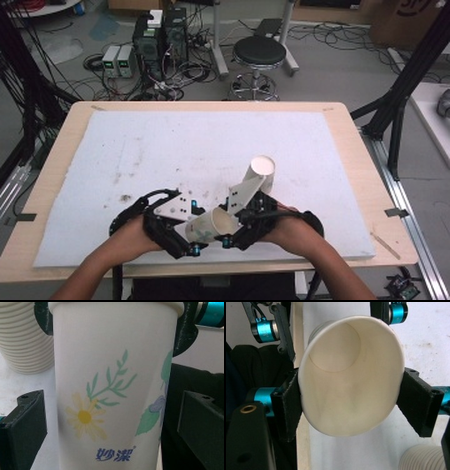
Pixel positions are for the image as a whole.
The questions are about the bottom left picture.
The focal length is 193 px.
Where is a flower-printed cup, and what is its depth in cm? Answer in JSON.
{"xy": [112, 396], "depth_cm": 7.3}
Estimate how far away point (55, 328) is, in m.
0.08
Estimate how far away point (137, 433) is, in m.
0.08
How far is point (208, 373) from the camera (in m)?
0.35
